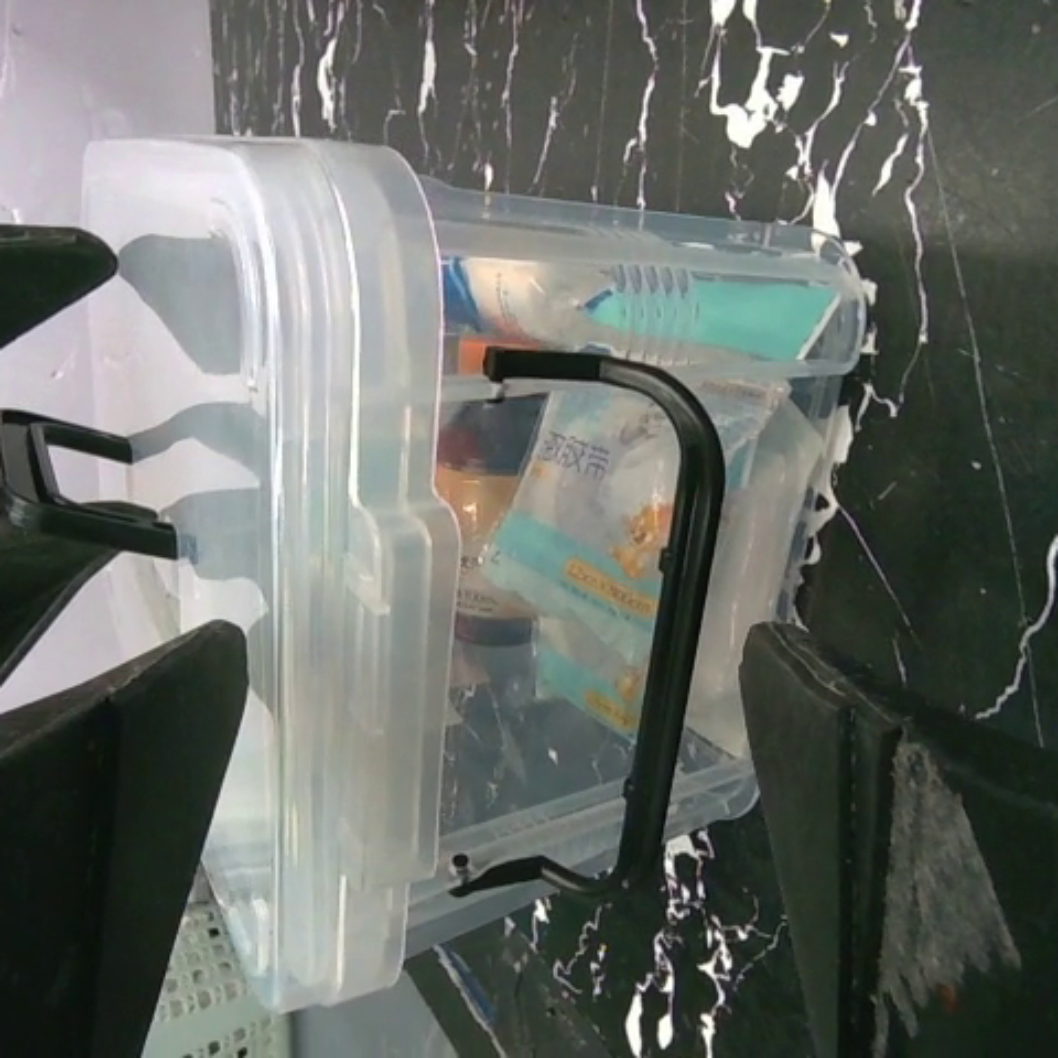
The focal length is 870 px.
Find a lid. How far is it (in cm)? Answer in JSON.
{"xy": [272, 397], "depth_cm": 12.6}
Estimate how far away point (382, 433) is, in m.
0.13
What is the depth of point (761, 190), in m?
0.21
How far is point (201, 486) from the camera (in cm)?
17.3
